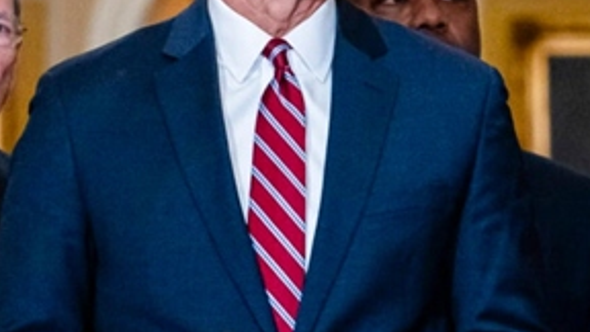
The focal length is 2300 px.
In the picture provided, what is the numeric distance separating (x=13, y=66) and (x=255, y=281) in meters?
0.99

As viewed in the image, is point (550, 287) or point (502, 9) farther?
point (502, 9)

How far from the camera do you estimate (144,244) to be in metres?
2.85

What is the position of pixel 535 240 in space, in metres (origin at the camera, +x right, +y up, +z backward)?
(0.31, -0.10, -2.94)

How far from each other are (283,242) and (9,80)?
96cm

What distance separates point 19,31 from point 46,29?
9.40 metres

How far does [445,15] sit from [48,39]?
9023 millimetres

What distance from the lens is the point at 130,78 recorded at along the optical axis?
2935 mm

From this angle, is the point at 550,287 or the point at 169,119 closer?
the point at 169,119

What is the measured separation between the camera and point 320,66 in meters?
2.92

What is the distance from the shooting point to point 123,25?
42.2 feet

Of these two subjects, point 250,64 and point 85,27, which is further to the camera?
point 85,27

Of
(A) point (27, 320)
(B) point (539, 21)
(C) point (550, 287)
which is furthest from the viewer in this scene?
(B) point (539, 21)

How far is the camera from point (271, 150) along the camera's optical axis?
9.41 ft

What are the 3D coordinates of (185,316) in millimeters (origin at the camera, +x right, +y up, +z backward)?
(-134, -184, -2813)

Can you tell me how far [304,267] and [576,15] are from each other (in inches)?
402

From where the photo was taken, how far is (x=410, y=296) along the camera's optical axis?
2.83 m

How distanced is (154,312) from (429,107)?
0.43 meters

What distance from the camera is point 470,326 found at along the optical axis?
2852 millimetres

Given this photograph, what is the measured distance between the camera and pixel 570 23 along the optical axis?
12.9 metres

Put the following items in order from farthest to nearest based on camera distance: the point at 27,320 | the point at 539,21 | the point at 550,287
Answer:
the point at 539,21 → the point at 550,287 → the point at 27,320

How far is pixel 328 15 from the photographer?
2.94 m

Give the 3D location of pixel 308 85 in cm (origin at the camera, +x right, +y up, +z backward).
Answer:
(2, 10, -291)
